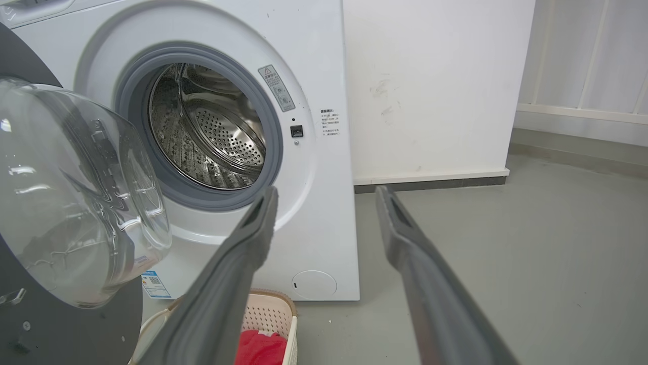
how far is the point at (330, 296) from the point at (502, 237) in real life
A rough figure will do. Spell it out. sixty-two centimetres
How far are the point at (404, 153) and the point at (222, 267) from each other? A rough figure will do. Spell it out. one hundred seven centimetres
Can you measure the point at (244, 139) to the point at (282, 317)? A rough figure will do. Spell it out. fifty-seven centimetres
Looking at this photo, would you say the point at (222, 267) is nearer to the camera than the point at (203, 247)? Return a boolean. true
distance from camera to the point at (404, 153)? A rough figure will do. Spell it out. one hundred six centimetres
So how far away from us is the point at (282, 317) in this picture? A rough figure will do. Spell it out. fifty-six centimetres
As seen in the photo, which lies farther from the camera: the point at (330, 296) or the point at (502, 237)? the point at (502, 237)
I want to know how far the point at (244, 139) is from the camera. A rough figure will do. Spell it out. eighty-seven centimetres
